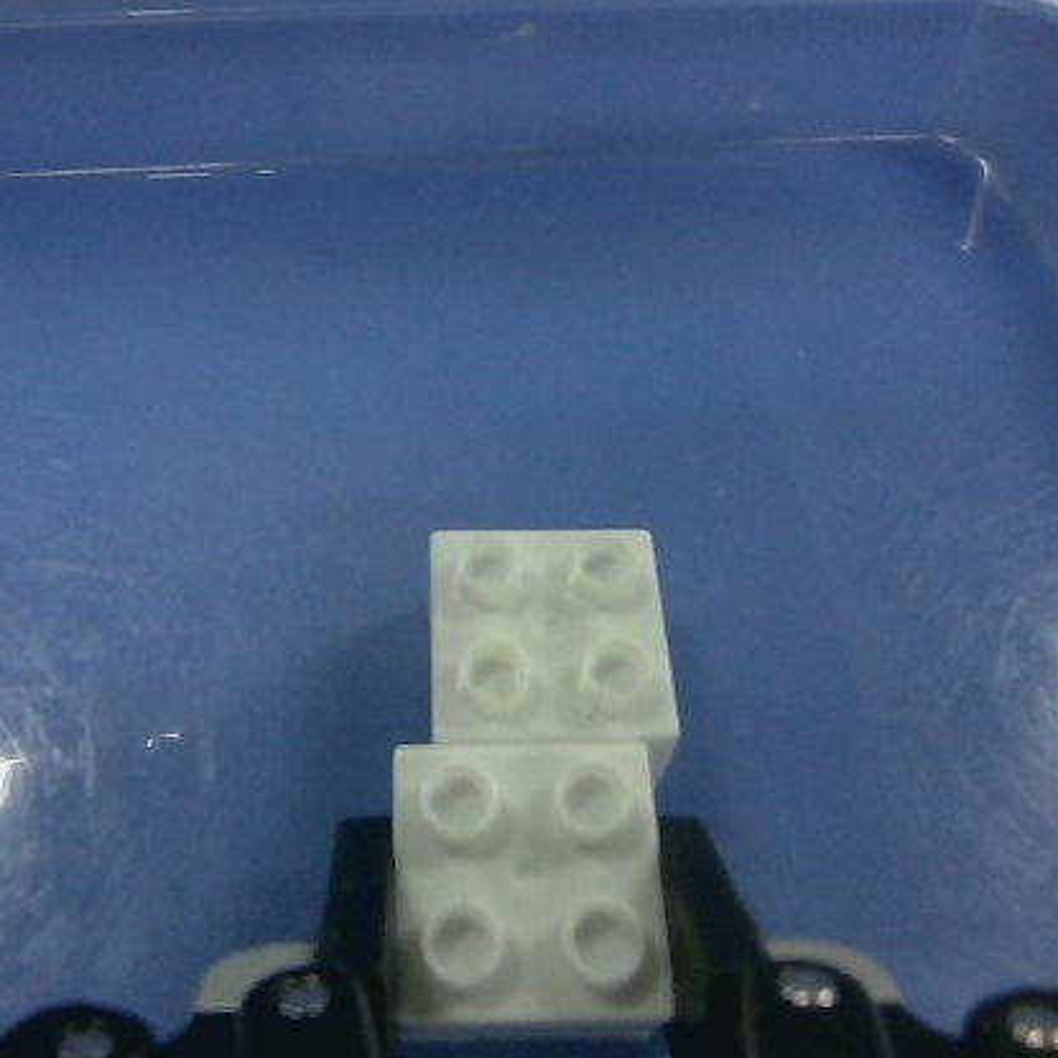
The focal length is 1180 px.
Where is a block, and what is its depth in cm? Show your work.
Pixel: (526, 842)
Edges: (395, 892), (657, 889)
Size in the image = √((657 − 395)² + (892 − 889)²) = 262 px
Physical size ≈ 3.0 cm
Distance from the camera = focal length × physical size / size in the image = 1180 × 3.0 / 262 = 13.5 cm
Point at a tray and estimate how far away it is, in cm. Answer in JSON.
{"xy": [118, 312], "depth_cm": 22.0}
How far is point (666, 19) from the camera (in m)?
0.23
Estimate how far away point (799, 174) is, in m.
0.25
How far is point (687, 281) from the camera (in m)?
0.23
